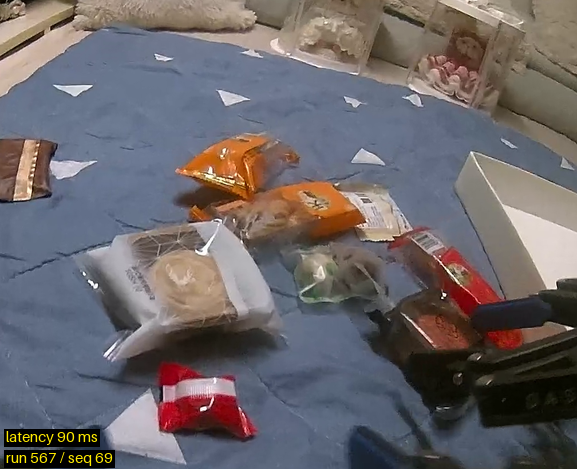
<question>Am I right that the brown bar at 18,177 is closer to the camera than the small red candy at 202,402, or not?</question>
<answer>No</answer>
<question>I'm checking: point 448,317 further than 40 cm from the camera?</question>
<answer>No</answer>
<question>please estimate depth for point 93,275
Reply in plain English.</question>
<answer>I'd estimate 22.2 cm.</answer>
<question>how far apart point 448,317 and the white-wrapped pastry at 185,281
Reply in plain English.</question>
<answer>That's roughly 16.8 cm.</answer>
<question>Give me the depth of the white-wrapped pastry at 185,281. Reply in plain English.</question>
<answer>Estimated at 21.6 cm.</answer>
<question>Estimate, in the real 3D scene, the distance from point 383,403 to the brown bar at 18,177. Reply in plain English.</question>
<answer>29.2 cm</answer>
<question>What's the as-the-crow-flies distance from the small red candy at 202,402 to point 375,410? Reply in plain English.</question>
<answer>Just about 10.0 cm.</answer>
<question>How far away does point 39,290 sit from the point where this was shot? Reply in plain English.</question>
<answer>Approximately 21.0 cm.</answer>
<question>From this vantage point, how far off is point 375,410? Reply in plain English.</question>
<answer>I'd say 22.1 cm.</answer>
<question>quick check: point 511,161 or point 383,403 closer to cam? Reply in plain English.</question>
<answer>I'd say point 383,403.</answer>
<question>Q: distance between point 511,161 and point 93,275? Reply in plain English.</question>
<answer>It's about 60.4 cm.</answer>
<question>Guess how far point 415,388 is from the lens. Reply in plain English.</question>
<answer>It's roughly 23.6 cm from the lens.</answer>
